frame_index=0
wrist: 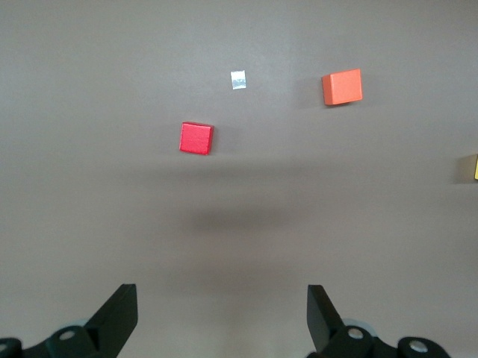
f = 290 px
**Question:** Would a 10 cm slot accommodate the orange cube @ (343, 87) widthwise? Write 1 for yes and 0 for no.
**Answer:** 1

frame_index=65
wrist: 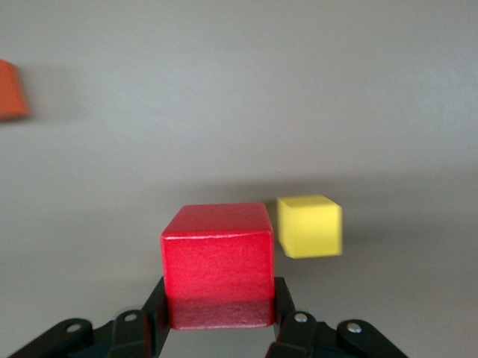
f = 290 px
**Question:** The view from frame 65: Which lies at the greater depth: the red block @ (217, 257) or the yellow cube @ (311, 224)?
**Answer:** The yellow cube is more distant.

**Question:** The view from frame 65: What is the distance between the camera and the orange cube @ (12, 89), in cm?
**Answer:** Depth: 26.3 cm.

